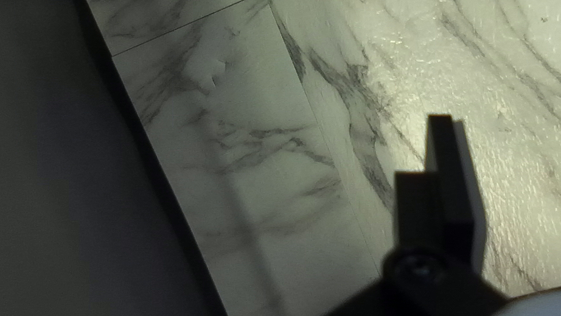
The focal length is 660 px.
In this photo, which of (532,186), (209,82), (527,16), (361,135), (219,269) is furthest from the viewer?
(219,269)

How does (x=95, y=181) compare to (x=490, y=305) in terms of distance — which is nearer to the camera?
(x=490, y=305)

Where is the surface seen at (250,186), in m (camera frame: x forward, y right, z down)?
(0.585, -0.024, 0.024)

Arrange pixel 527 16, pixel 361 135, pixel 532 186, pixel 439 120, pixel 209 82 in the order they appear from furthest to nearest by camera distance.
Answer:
pixel 209 82
pixel 361 135
pixel 532 186
pixel 527 16
pixel 439 120

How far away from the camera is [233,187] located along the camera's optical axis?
592 millimetres

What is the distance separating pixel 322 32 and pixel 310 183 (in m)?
0.129

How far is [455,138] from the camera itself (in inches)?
4.96

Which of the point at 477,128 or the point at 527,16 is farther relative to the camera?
the point at 477,128

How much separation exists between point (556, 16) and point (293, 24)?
0.667 feet

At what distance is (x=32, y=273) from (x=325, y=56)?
268 millimetres

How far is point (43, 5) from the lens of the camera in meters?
0.587

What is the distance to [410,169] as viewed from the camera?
0.529 meters

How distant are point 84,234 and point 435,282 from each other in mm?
487

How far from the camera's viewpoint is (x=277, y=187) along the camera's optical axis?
1.892ft

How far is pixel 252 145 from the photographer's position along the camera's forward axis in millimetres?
574

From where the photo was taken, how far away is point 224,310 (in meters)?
0.638

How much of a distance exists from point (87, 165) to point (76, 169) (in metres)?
0.012

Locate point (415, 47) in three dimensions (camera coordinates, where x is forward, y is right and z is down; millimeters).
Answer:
(500, 105, -85)

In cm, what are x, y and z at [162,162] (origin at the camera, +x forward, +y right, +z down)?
(60.9, -10.3, 0.4)

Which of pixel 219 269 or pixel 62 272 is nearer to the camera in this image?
pixel 62 272

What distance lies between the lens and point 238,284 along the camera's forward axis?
2.030ft

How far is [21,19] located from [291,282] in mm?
314

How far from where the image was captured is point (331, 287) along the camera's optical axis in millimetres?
585
